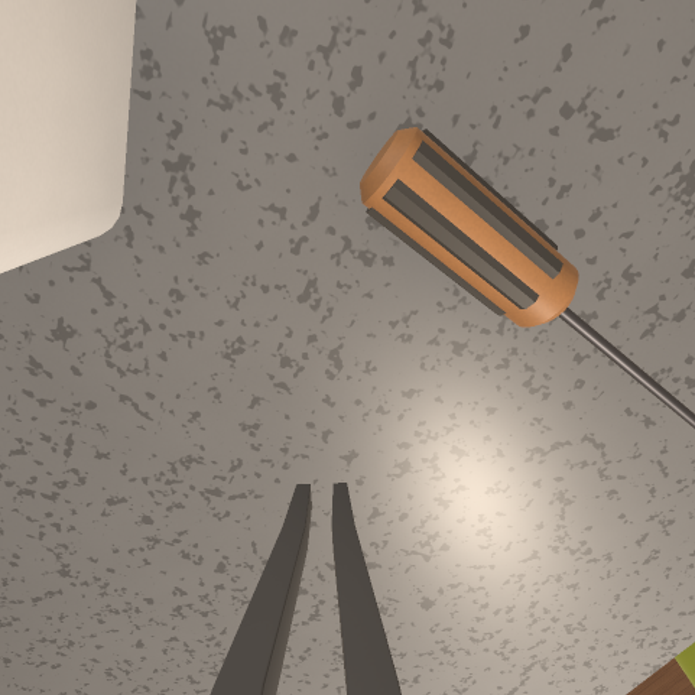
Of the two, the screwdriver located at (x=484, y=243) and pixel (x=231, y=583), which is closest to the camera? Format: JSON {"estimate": "screwdriver located at (x=484, y=243)"}
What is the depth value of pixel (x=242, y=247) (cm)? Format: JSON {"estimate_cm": 12.0}
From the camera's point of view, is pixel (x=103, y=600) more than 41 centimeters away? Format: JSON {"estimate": false}
